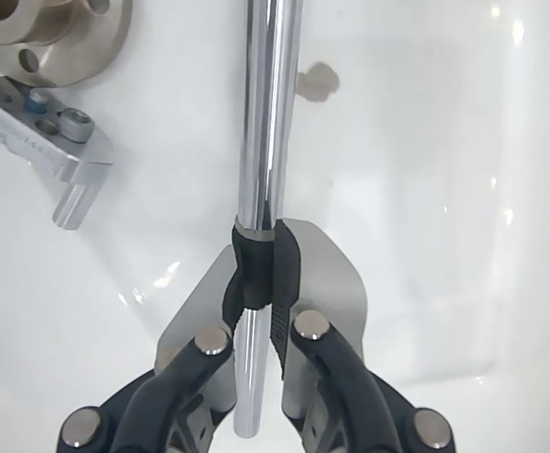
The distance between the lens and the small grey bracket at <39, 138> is 11.7 cm.
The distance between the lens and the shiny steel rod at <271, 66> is 9.3 cm.
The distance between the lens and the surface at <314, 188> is 13.6 cm.
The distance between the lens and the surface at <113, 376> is 20.5 cm.
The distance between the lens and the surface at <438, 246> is 14.7 cm.
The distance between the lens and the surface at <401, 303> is 16.5 cm.
